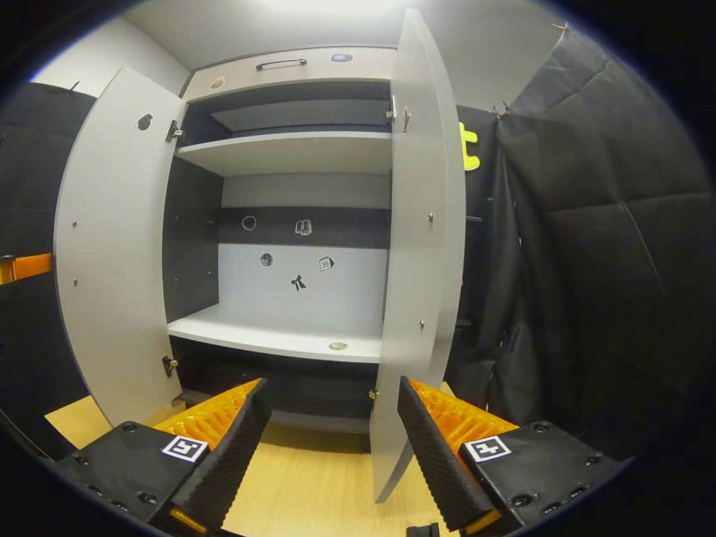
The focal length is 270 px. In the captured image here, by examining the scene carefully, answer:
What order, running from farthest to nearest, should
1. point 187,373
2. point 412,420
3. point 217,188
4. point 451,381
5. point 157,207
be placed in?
point 451,381, point 217,188, point 187,373, point 157,207, point 412,420

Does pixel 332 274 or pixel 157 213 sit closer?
pixel 157 213

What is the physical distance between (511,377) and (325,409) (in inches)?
27.92

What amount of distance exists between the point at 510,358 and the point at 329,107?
41.65 inches

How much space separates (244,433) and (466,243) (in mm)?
963

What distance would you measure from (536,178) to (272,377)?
1008 millimetres

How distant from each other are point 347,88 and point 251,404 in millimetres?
560

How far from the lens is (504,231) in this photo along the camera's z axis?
2.874ft

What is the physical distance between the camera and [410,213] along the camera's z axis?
266 millimetres

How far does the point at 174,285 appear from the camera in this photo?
45.7 centimetres

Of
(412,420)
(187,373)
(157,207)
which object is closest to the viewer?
(412,420)

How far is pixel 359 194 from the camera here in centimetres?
64.2

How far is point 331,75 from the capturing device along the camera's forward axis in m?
0.351

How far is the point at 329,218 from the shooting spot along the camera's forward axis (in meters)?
0.650

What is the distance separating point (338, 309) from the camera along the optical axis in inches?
26.60

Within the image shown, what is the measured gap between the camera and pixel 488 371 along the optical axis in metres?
0.878

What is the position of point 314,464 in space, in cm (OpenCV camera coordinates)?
(-8.2, 48.0, 41.1)

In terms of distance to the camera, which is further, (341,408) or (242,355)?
(242,355)

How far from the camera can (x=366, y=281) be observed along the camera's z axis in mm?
668

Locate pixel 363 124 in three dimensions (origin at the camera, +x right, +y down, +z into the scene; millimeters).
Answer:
(22, -431, 599)

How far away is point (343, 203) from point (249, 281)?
0.346 meters

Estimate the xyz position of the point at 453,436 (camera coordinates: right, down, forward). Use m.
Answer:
(0.040, 0.075, 0.080)

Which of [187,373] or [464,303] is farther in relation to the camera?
[464,303]
